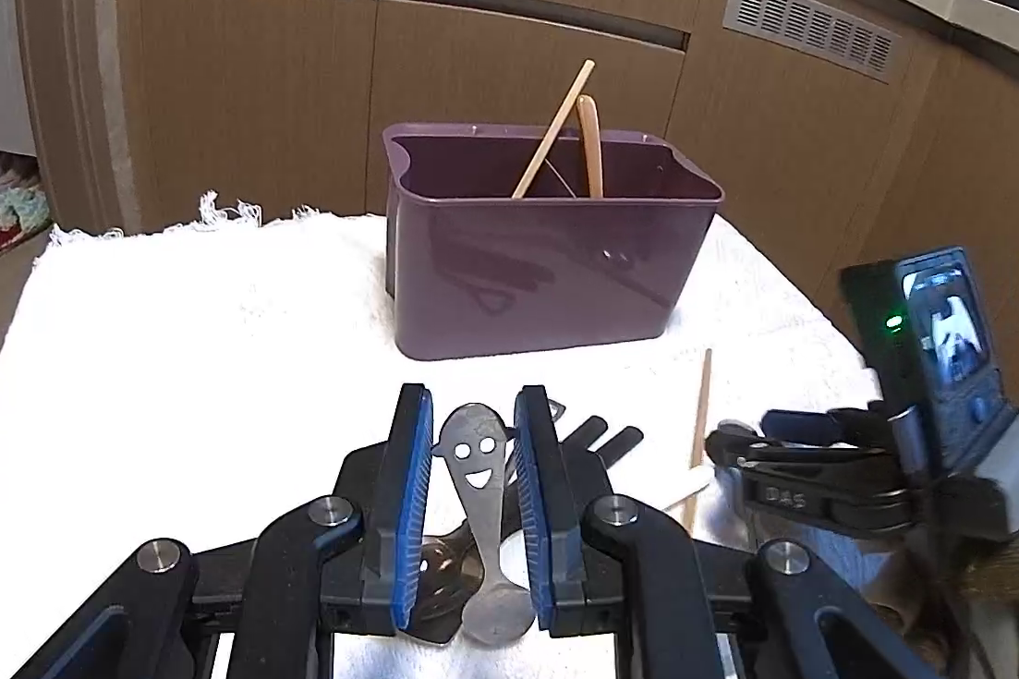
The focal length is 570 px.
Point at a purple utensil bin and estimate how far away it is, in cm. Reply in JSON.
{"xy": [486, 274], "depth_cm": 29.0}
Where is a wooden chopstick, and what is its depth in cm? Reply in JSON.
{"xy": [537, 171], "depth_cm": 33.5}
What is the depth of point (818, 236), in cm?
82.8
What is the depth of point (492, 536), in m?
0.121
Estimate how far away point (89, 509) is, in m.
0.198
